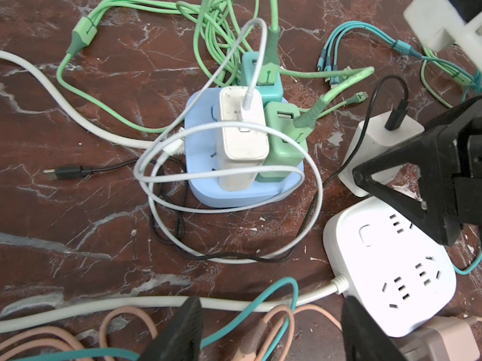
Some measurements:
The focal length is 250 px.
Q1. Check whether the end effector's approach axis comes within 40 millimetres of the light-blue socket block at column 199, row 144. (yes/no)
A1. no

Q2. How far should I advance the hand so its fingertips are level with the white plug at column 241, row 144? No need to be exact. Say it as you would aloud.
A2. sixty-nine millimetres

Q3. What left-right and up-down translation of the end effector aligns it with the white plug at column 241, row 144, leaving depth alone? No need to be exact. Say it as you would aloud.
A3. sixteen millimetres left / thirty-eight millimetres up

